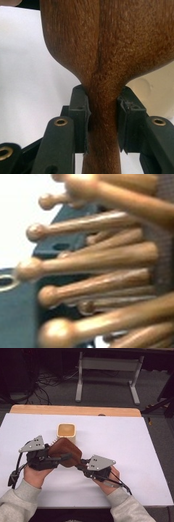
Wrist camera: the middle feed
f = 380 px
distance camera the round-tipped wooden bristles at x=98, y=260
Give it in cm. Number only.

7.9

From where this photo was taken, how far away is the surface at x=147, y=272, in cm? Number only.

8.0

What's the range from the camera to the surface at x=99, y=223, in cm? Number only.

8.6

Please compute the straight-line distance between the surface at x=147, y=272 and the round-tipped wooden bristles at x=98, y=260. Give it in cm. Number only.

1.1

How far back from the lens is the surface at x=7, y=202, in cm? Number only.

43.2

Report the depth value at the surface at x=92, y=256. Give it in cm. Number only.

7.9

camera to the surface at x=46, y=188 distance pls
Give it in cm. Number only.

46.0

